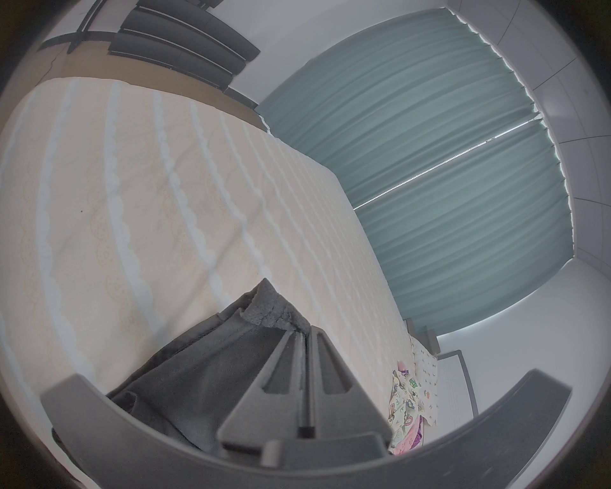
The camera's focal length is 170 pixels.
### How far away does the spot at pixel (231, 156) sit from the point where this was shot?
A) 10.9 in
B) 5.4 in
A)

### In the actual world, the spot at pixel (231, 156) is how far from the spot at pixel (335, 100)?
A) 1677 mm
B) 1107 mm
A)

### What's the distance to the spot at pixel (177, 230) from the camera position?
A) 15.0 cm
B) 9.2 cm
A)

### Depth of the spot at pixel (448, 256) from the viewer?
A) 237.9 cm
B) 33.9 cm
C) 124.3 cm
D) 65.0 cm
C)

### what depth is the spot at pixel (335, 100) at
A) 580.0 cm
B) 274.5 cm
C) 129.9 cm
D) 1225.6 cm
C)

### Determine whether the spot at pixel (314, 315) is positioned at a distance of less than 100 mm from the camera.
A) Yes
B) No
B)

